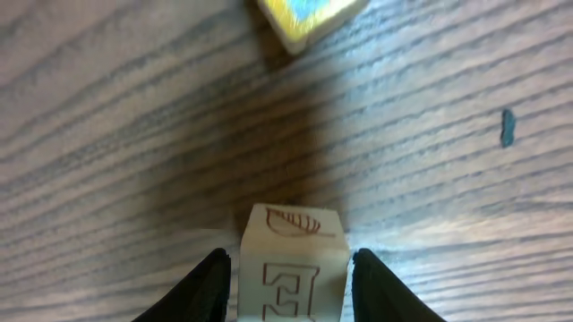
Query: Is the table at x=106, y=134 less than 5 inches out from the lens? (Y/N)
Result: Y.
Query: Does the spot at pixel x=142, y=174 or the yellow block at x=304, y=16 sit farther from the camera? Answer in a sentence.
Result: Between the spot at pixel x=142, y=174 and the yellow block at x=304, y=16, the greater distance from the camera belongs to the spot at pixel x=142, y=174.
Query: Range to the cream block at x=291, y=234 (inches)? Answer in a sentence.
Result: The cream block at x=291, y=234 has a depth from the camera of 3.5 inches.
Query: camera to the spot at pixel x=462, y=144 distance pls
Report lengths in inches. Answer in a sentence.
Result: Looking through the camera, the spot at pixel x=462, y=144 is about 3.9 inches away.
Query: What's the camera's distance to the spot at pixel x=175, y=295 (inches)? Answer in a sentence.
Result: From where the picture was taken, the spot at pixel x=175, y=295 is about 2.5 inches away.
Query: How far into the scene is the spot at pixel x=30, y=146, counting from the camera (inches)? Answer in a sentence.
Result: From where the picture was taken, the spot at pixel x=30, y=146 is about 4.2 inches away.
